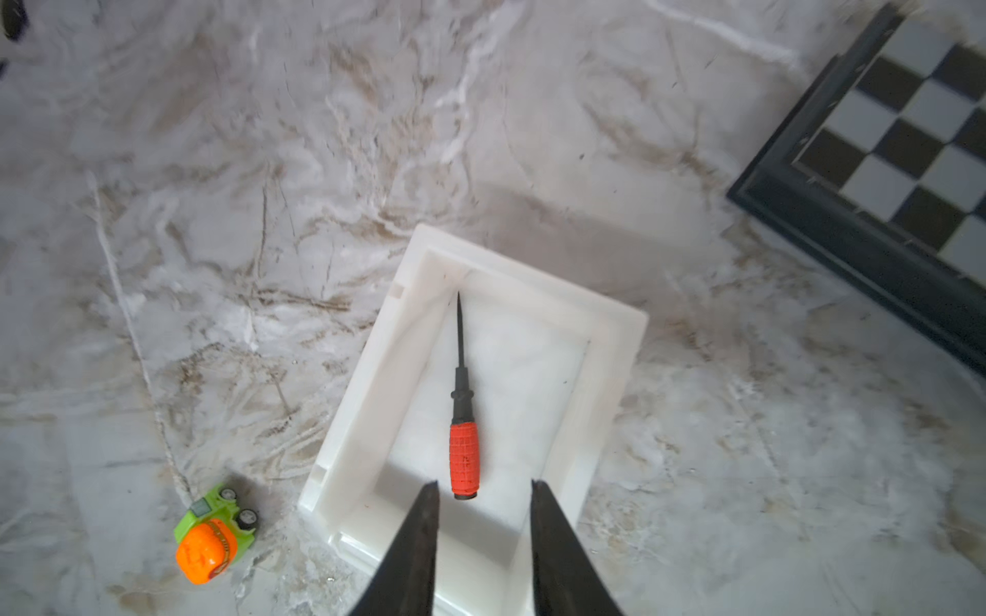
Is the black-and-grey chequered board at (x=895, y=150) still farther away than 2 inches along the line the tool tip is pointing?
yes
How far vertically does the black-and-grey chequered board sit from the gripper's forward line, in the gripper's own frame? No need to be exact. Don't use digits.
up: three inches
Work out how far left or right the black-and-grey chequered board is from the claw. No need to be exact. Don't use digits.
right: nine inches
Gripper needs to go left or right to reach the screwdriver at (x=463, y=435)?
left
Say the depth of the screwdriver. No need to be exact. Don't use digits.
nine inches
